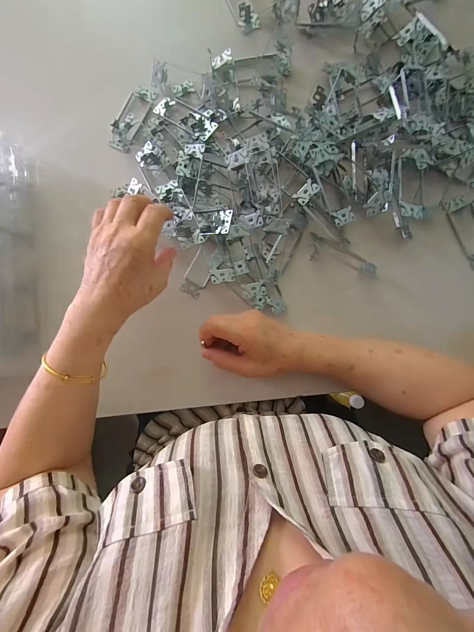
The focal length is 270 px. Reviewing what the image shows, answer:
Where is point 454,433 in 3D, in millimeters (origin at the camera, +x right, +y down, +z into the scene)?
(230, 124, 286)

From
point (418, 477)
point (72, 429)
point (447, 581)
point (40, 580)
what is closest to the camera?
point (447, 581)

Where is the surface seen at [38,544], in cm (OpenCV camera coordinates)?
(-15.9, 18.3, 21.7)

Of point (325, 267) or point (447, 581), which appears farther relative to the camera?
point (325, 267)

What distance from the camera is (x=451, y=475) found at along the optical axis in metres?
0.262

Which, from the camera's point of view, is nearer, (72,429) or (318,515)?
(318,515)

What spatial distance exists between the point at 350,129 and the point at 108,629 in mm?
561

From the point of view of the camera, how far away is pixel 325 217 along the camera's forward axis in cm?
39.7

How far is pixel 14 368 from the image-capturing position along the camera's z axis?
1.171 ft

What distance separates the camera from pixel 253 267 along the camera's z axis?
390 mm

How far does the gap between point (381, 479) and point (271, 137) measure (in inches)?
17.09

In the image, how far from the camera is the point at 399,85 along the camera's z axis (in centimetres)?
38.6

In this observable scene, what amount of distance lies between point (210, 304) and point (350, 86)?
378 mm

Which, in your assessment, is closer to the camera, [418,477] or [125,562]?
[125,562]

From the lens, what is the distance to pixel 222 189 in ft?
1.288

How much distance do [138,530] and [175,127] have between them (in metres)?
0.494

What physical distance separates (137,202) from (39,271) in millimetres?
222

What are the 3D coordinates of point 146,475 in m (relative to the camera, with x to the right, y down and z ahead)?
(-0.082, 0.144, 0.244)

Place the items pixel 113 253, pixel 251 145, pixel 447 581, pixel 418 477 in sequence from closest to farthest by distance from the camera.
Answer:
pixel 447 581 < pixel 418 477 < pixel 113 253 < pixel 251 145

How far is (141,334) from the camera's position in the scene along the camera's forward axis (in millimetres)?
431

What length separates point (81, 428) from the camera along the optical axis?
0.324 m

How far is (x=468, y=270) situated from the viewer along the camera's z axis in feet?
1.290

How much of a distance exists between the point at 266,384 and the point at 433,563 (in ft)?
0.858
